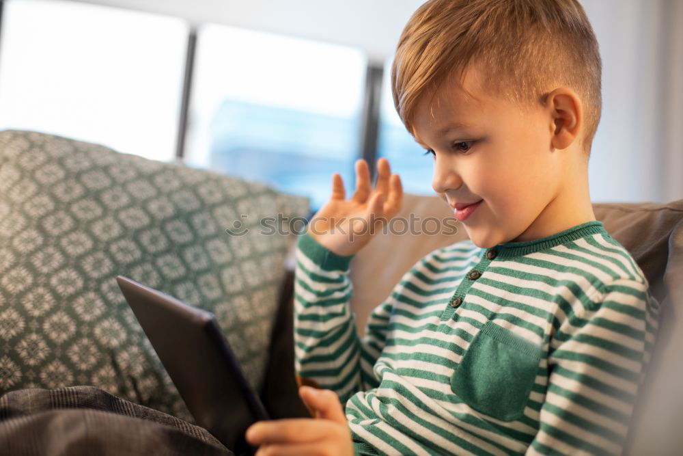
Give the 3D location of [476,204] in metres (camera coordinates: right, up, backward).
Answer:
(0.16, 0.03, -0.66)

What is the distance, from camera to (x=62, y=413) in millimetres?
460

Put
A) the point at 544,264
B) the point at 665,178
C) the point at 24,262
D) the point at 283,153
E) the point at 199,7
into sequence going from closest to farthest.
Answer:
1. the point at 544,264
2. the point at 24,262
3. the point at 665,178
4. the point at 199,7
5. the point at 283,153

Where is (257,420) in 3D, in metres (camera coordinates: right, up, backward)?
(-0.08, -0.19, -0.55)

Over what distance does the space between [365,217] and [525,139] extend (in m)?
0.29

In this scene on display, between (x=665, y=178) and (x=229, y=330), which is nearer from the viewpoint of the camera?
(x=229, y=330)

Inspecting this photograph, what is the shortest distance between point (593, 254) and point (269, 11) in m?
3.01

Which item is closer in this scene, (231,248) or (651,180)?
(231,248)

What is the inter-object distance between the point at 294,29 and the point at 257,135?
2.52 feet

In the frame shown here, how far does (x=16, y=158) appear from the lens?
0.94m

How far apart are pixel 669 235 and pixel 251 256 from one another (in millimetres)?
662

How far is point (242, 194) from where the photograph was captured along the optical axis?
107 cm

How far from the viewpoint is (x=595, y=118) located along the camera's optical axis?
688 millimetres

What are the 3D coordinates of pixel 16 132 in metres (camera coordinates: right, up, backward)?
(-0.57, 0.17, -0.98)

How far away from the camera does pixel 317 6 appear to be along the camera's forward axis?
3.19m

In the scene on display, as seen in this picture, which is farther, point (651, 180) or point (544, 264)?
point (651, 180)

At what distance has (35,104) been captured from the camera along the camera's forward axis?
3223 millimetres

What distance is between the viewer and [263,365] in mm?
992

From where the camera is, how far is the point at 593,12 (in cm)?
246

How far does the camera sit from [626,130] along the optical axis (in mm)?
2395

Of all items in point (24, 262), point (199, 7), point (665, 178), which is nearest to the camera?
point (24, 262)

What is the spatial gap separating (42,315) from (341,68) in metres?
3.01

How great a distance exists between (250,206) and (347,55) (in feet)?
8.98
